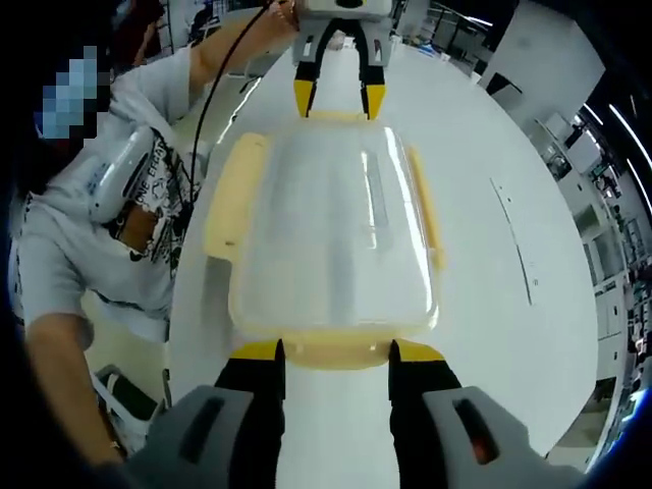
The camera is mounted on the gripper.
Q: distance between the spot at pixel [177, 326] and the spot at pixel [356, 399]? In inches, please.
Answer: Roughly 8.8 in in a straight line.
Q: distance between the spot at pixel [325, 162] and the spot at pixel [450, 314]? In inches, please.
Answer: Roughly 9.4 in in a straight line.
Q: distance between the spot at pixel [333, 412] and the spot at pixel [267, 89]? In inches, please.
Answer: Roughly 25.9 in in a straight line.
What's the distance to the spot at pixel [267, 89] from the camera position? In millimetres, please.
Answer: The camera is 420 mm from the spot at pixel [267, 89].
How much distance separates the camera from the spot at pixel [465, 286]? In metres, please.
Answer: I'd say 0.268 m.
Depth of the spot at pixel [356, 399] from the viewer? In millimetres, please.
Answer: It's about 193 mm away.
